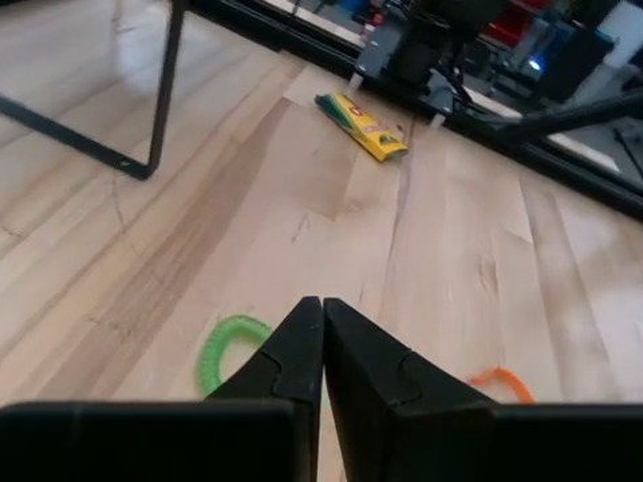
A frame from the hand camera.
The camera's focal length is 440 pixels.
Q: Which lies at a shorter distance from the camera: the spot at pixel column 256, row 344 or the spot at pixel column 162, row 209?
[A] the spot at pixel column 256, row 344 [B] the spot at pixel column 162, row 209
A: [A]
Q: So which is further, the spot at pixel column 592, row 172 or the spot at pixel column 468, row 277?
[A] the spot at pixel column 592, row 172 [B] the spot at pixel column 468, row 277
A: [A]
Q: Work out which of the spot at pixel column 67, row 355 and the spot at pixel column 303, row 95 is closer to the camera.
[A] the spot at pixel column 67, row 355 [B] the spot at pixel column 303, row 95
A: [A]
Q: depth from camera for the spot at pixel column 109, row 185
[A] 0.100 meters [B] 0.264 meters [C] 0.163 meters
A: [B]
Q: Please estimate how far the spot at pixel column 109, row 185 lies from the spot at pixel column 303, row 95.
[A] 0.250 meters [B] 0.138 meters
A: [A]
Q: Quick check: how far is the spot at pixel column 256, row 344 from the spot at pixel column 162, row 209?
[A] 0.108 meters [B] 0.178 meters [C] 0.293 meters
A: [A]
